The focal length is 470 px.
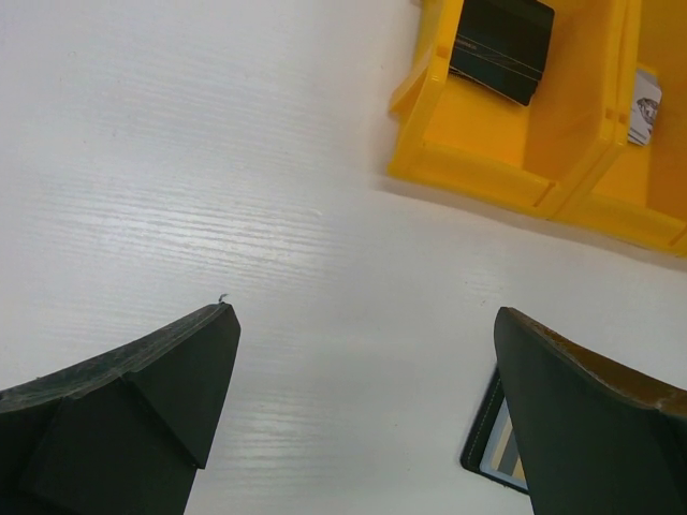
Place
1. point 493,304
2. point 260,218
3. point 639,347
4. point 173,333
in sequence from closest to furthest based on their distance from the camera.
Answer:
point 173,333 → point 260,218 → point 493,304 → point 639,347

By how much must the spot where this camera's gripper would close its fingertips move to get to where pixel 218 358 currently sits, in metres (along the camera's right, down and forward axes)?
(-0.042, 0.011, -0.014)

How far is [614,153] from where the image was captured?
0.27 meters

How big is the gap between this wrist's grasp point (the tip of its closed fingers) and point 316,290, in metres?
0.14

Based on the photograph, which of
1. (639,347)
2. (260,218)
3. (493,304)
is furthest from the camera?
(639,347)

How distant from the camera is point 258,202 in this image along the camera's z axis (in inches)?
11.36

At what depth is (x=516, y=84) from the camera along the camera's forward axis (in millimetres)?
324

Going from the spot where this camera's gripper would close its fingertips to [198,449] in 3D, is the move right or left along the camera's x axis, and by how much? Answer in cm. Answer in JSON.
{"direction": "left", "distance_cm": 4.4}

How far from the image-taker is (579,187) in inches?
11.26

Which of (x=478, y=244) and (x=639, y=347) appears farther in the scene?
(x=639, y=347)

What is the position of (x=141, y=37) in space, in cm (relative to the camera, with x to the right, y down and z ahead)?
(-11.8, -12.9, 28.1)

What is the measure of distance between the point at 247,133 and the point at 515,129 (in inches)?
7.50

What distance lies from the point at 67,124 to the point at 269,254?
0.429 ft

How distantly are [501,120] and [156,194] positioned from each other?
23.8 cm

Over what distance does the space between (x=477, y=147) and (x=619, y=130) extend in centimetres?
9.2

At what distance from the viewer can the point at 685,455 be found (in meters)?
0.05

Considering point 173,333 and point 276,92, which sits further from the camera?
point 276,92

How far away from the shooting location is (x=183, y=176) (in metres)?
0.28

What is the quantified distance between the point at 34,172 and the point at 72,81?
55 mm

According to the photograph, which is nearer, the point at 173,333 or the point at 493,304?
the point at 173,333

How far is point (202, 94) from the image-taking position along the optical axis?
28.6 cm

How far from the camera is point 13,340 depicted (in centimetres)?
25.2

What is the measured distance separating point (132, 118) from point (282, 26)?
4.33 inches

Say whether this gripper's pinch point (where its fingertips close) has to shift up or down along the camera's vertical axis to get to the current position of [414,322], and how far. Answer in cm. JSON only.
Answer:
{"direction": "down", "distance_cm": 2.5}

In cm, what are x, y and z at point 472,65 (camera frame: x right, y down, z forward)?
(9.0, -13.3, 31.7)

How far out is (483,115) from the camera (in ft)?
1.08

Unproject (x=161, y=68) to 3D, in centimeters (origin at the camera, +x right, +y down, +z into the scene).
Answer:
(-10.6, -11.1, 28.2)
